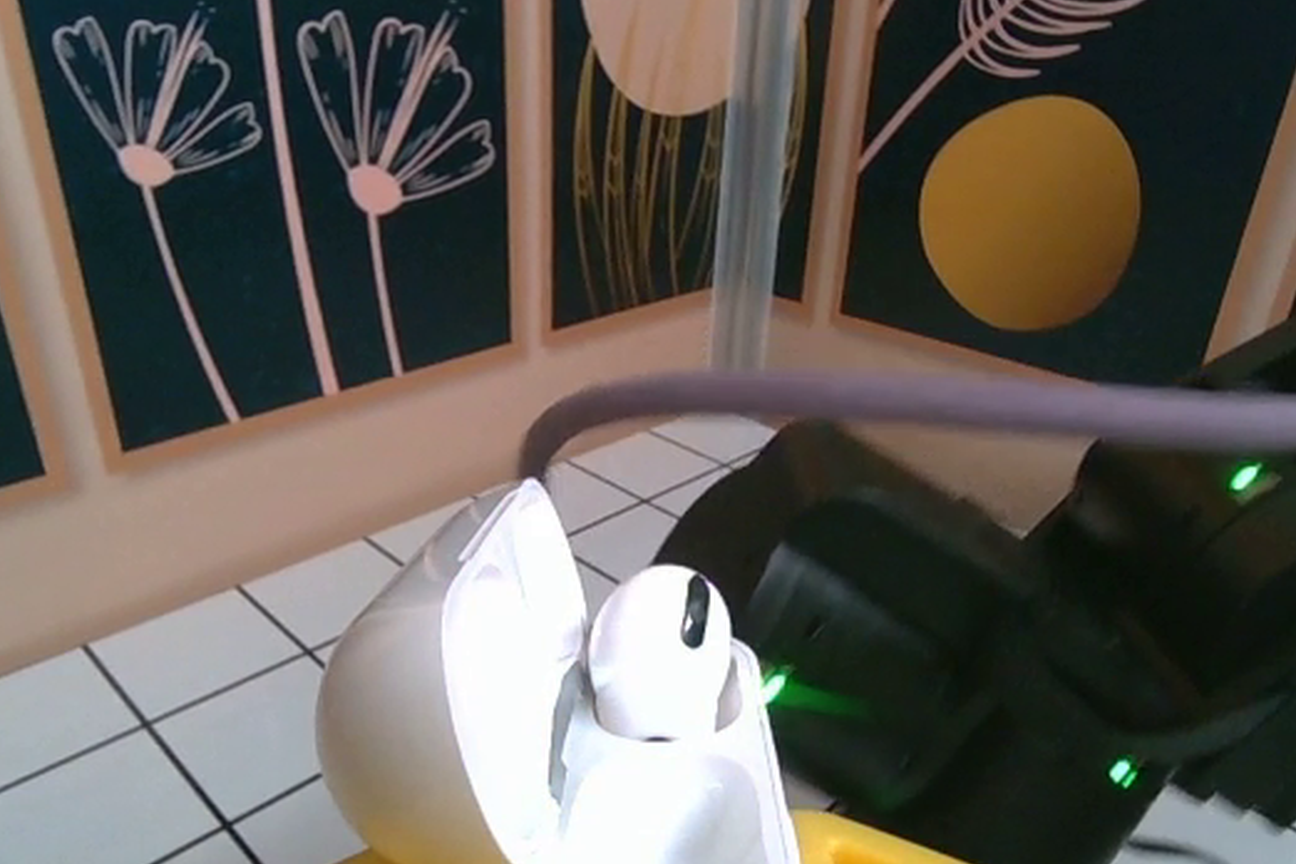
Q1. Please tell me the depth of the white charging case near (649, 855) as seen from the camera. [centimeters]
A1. approximately 8.0 cm

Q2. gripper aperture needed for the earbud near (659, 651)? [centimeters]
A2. approximately 1.6 cm

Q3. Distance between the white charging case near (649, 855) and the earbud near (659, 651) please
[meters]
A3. approximately 0.024 m

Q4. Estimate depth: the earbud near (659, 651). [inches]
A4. approximately 3.9 in

